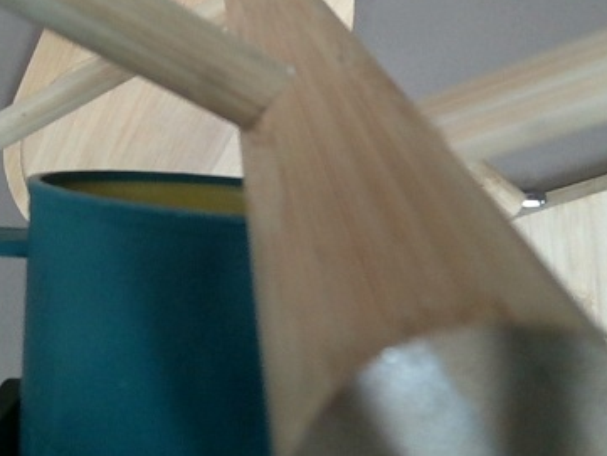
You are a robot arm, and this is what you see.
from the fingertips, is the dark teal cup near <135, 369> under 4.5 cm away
Nope.

